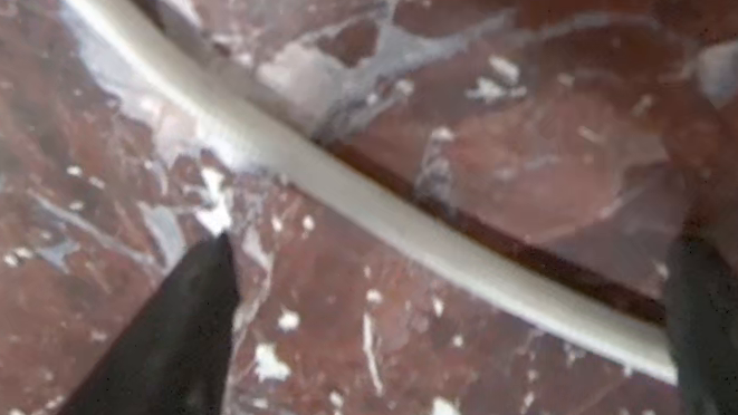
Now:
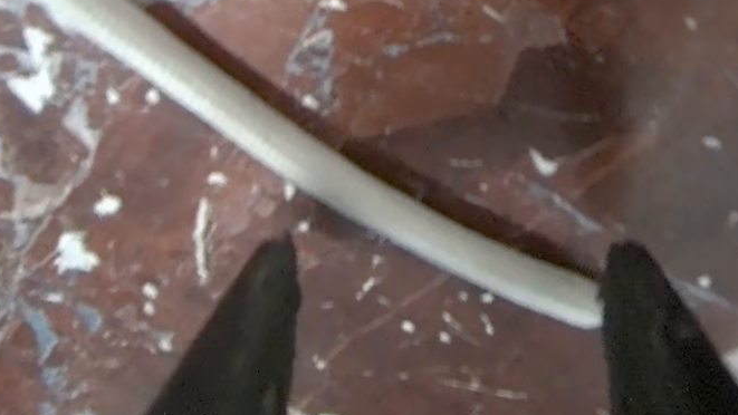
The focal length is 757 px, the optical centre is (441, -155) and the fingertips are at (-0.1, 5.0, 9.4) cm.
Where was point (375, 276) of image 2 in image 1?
[533, 390]
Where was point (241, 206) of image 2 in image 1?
[399, 322]
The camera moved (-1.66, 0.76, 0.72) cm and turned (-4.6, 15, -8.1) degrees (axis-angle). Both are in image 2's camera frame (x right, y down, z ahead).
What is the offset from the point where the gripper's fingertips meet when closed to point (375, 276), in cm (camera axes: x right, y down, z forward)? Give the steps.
Match in image 1: (533, 390)
Lens distortion: small
With the camera's turn undone = (533, 390) rotated by (4.6, -15, 8.1) degrees = (263, 303)
Parallax in x = 263 − 375 = -112 px
Pixels from centre = 263 − 441 = -178 px
Depth = (focal length × move right − pixels from centre × move ahead) / parallax = (757 × (-1.66) − (-178) × 0.72) / (-112) = (-1256.62 − (-128.16)) / (-112) = -1128.46 / (-112) = 10.1 cm
Right of the camera ≈ -0.9 cm
Down from the camera ≈ 5.4 cm
Offset = (right, down, depth) − fingertips = (-0.9, 5.4, 10.1) − (-0.1, 5.0, 9.4) = (-0.8, 0.4, 0.7) cm
If I closed now, would that point be between the fingertips? yes
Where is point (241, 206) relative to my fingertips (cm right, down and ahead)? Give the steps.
Match in image 1: (399, 322)
Lens distortion: small
With the camera's turn undone = (399, 322) rotated by (4.6, -15, 8.1) degrees = (135, 242)
Parallax in x = 135 − 241 = -106 px
Pixels from centre = 135 − 441 = -306 px
Depth = (focal length × move right − pixels from centre × move ahead) / parallax = (757 × (-1.66) − (-306) × 0.72) / (-106) = (-1256.62 − (-220.32)) / (-106) = -1036.3 / (-106) = 9.8 cm
Right of the camera ≈ -2.6 cm
Down from the camera ≈ 4.4 cm
Offset = (right, down, depth) − fingertips = (-2.6, 4.4, 9.8) − (-0.1, 5.0, 9.4) = (-2.5, -0.6, 0.4) cm
If I closed now, would that point be between the fingertips? maybe
